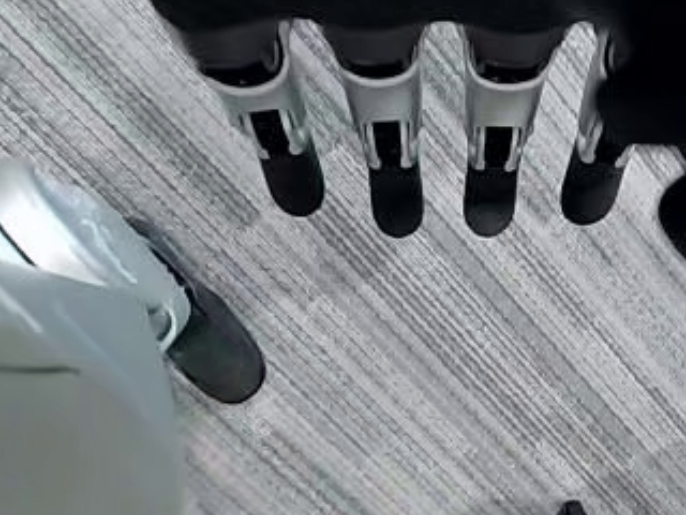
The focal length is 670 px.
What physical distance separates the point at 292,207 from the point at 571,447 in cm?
53.5

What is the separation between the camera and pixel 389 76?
0.14 m

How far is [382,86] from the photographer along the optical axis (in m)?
0.14

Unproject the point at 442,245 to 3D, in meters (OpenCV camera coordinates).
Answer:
(0.091, -0.011, 0.608)

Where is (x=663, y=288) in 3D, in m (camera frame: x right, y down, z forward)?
(0.317, 0.030, 0.632)

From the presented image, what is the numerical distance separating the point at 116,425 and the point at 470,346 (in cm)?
45.8

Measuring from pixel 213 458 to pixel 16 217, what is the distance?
0.34m

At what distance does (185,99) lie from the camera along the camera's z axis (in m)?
0.58

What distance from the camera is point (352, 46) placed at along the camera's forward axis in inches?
4.50

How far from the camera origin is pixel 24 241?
0.30 metres

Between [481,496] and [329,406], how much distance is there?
17.2 centimetres

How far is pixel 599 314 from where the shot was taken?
2.047 feet

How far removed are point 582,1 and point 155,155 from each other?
55.4 cm

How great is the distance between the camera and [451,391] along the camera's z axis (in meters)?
0.61

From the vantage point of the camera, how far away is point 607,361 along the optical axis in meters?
0.63

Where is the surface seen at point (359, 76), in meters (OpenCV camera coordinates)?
(0.004, -0.036, 0.137)

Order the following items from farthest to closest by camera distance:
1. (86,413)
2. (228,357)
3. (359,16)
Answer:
(228,357)
(86,413)
(359,16)

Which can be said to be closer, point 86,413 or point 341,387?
point 86,413

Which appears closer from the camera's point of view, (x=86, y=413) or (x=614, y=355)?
(x=86, y=413)

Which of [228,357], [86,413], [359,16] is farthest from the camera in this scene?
[228,357]

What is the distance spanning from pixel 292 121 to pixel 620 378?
22.61 inches

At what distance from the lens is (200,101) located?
1.917 ft
